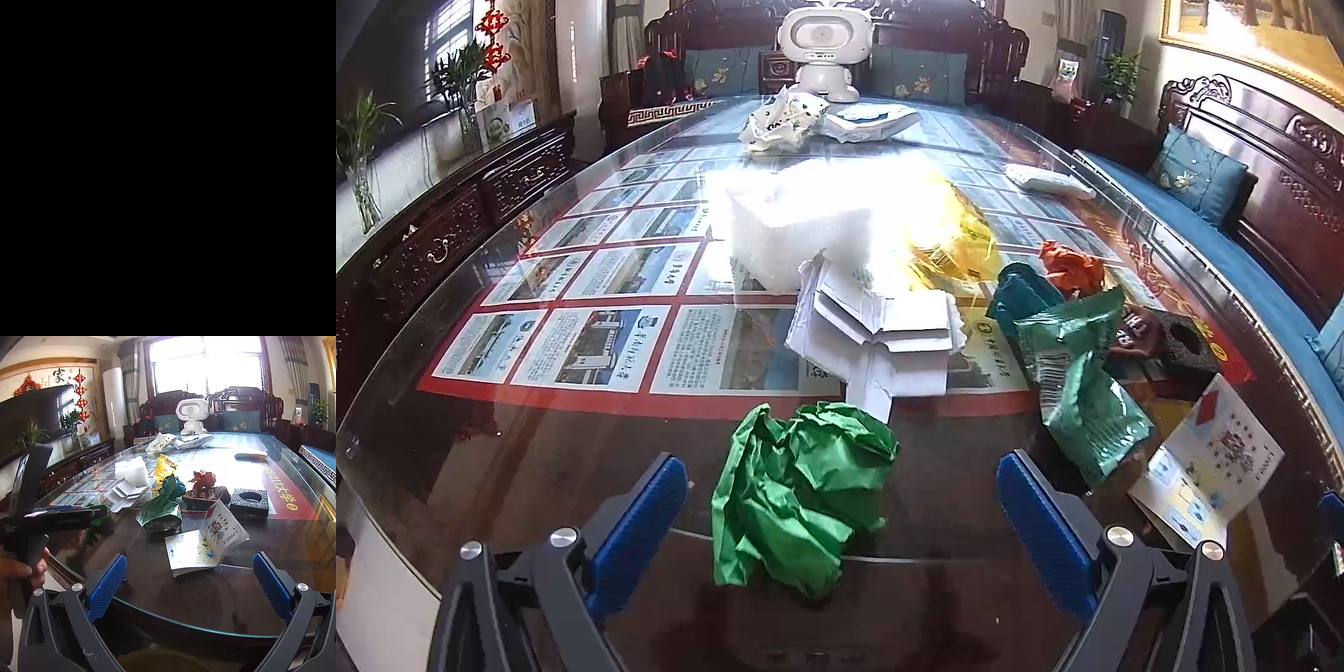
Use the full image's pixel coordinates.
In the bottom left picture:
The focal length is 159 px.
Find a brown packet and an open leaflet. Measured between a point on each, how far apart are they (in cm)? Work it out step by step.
Brown packet: pixel (205, 497), depth ≈ 29.7 cm
Open leaflet: pixel (205, 543), depth ≈ 20.4 cm
Offset across the image ≈ 6.6 cm
Depth offset = 29.7 - 20.4 = 9.3 cm
Distance = √(offset across the image² + depth offset²) = √(6.6² + 9.3²) = 11.4 cm
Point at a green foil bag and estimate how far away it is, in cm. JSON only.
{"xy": [164, 509], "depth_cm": 24.4}
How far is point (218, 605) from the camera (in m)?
0.14
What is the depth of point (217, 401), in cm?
188.1
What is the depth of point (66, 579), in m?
0.16
